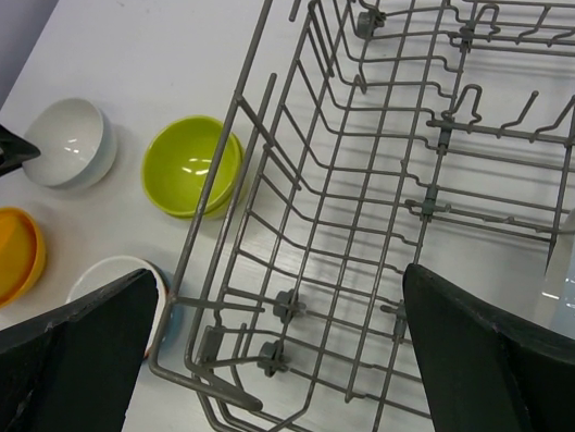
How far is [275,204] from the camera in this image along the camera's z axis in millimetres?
481

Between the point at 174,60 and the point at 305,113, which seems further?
the point at 174,60

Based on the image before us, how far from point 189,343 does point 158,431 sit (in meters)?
0.235

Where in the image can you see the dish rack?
(272,86)

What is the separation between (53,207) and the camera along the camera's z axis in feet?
1.865

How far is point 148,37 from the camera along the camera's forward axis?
0.612 metres

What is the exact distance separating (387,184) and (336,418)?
23.3 cm

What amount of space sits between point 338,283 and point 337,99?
215mm

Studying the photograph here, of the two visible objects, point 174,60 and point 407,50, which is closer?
point 407,50

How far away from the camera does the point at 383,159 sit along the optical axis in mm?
452

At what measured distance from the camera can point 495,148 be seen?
16.76 inches

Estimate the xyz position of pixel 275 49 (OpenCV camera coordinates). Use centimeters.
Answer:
(-1.5, -20.9, 54.2)

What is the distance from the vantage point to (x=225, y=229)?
271mm

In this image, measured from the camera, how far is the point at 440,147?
42.4 cm

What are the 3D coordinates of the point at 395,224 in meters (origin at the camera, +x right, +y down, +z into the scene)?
(0.107, 0.009, 0.427)

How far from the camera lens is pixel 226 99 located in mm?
541

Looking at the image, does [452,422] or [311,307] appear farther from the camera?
[311,307]

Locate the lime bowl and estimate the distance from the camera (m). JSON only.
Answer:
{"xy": [192, 165], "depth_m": 0.494}

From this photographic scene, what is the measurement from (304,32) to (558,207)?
0.275 metres
